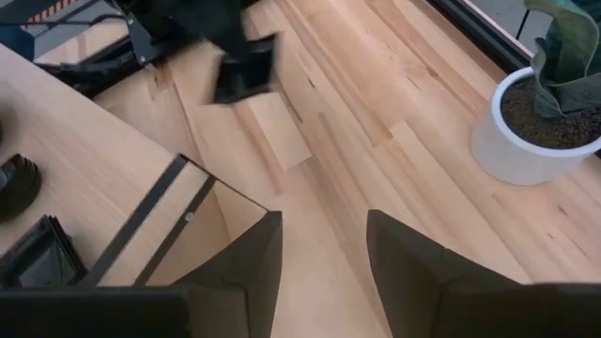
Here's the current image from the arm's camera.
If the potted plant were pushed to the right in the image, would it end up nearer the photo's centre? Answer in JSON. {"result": "no"}
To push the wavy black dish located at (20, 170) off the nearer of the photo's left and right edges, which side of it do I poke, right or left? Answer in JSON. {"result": "right"}
